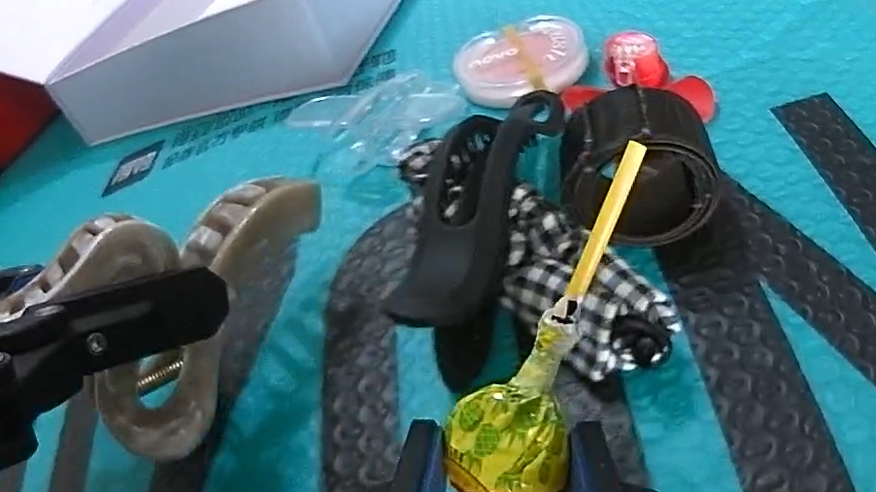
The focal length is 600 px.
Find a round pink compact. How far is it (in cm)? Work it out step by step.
Pixel: (531, 54)
Opposite edges: (459, 81), (584, 42)
Size in pixels = √((584 - 459)² + (81 - 42)²) = 131 px
Real size ≈ 5.3 cm
Distance from the camera = focal length × real size / size in pixels = 600 × 5.3 / 131 = 24.3 cm
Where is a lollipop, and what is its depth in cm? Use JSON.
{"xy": [505, 435], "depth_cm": 10.9}
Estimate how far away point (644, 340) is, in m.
0.131
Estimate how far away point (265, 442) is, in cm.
15.7
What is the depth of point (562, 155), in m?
0.164
